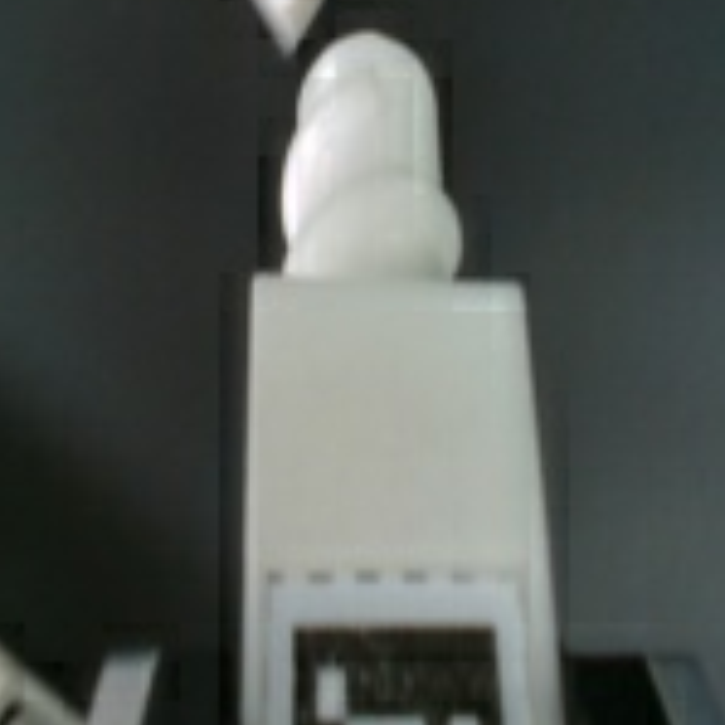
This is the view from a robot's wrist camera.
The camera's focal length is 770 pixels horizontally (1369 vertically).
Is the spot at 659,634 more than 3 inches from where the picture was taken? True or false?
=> True
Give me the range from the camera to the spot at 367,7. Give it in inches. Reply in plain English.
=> About 6.8 inches from the camera.
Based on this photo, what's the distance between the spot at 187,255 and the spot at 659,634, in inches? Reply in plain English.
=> It's about 4.6 inches.
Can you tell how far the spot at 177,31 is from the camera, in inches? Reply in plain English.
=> Roughly 6.7 inches from the viewpoint.
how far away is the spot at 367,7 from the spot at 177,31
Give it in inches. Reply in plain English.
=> My estimate is 1.7 inches.
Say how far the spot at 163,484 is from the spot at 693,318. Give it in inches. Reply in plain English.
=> Roughly 4.8 inches.
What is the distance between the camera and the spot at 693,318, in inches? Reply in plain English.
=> Approximately 7.0 inches.
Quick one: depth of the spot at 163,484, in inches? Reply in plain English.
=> About 6.7 inches from the camera.
